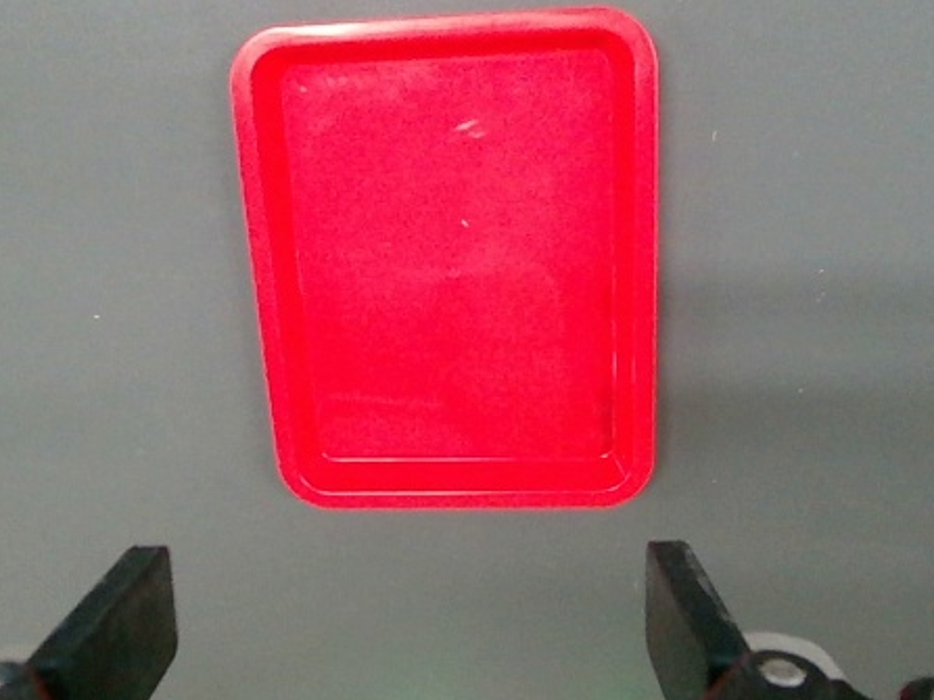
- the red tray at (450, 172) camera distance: 535 mm
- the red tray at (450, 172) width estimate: 265 mm
